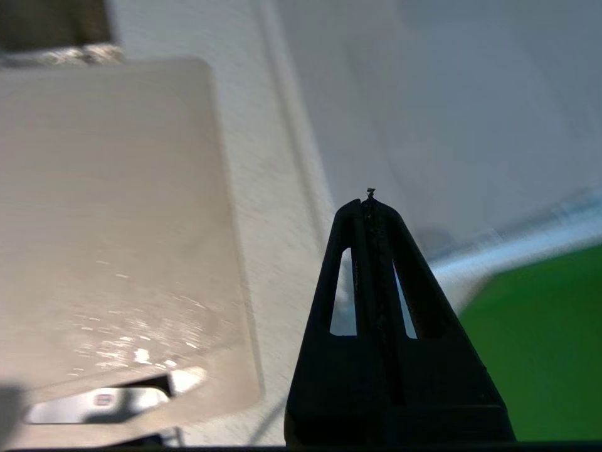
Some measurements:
> How far away from the viewer does the surface at (256, 430) sit?
Options: 383 mm | 770 mm
383 mm
> What's the depth of the surface at (555, 238) in this frame?
Options: 296 mm | 441 mm | 133 mm | 199 mm
441 mm
> Please tell me the depth of the surface at (396, 81) as seen from the camera.
Options: 923 mm | 491 mm
491 mm
> So how far is the surface at (234, 198) from the surface at (223, 90)?
Options: 56 mm | 130 mm | 37 mm | 86 mm
130 mm
> Estimate depth: the surface at (22, 404).
Options: 792 mm | 170 mm | 367 mm | 1710 mm
367 mm
> At what distance from the camera does the surface at (223, 90) appear?
Options: 844 mm | 143 mm | 467 mm | 258 mm
467 mm
> Estimate the camera's range to the surface at (234, 198).
Options: 438 mm | 104 mm | 271 mm | 168 mm
438 mm
> Looking at this photo, what's the depth of the surface at (58, 19)?
Options: 476 mm | 1574 mm | 261 mm | 865 mm
476 mm
